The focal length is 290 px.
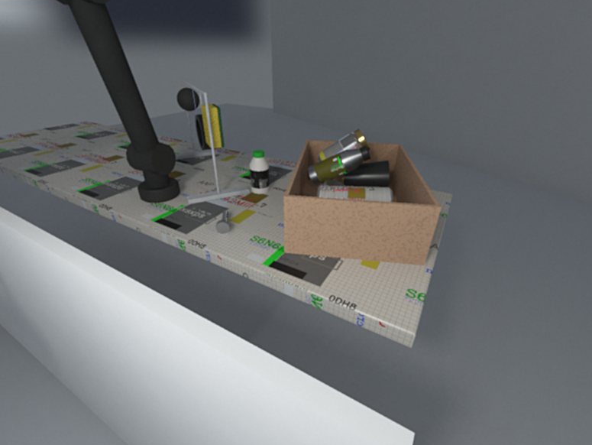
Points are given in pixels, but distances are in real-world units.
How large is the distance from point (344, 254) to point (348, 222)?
0.070 metres

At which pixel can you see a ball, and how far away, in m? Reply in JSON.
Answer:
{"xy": [188, 99], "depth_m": 0.869}

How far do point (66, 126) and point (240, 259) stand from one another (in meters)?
1.502

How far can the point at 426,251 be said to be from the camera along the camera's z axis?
520 mm

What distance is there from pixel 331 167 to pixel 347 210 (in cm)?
15.6

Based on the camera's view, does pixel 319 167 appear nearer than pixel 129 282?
No

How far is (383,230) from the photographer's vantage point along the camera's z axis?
0.511 metres

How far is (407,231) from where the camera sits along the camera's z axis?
506 millimetres

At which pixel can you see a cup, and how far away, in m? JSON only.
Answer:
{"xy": [369, 175], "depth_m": 0.687}

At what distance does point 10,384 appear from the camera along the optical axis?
3.239ft

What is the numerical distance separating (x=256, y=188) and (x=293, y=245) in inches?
11.51

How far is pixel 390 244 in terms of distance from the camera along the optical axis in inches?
20.60

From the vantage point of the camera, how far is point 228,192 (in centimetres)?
77.4

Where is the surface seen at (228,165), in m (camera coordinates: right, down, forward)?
(-0.230, -0.194, 0.990)

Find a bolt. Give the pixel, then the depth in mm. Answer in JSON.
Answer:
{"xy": [223, 223], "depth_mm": 608}

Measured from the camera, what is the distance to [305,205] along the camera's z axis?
50.7 centimetres

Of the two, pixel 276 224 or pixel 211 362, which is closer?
pixel 211 362

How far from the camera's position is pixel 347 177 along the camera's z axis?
0.702m

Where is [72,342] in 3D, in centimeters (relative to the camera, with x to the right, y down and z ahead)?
(-44.5, 24.0, 57.7)

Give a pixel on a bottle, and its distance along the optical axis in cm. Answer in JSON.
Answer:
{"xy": [338, 164], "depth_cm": 61.8}

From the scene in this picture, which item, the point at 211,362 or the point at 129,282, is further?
the point at 129,282
